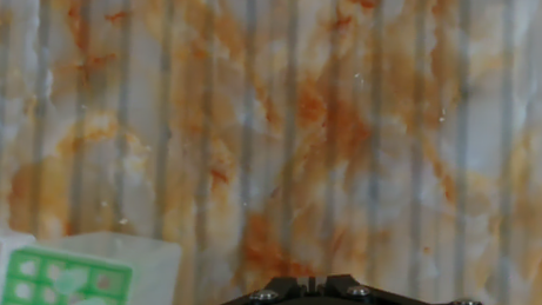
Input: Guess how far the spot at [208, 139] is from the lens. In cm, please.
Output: Maybe 51.4 centimeters.
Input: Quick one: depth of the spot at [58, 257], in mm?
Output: Depth: 387 millimeters.
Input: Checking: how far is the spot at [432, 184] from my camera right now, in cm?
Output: Somewhere near 48.4 centimeters.
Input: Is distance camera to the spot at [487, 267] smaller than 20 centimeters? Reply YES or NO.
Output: NO
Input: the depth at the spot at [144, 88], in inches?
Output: I'd estimate 20.6 inches.
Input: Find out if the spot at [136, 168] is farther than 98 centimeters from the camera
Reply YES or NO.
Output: NO
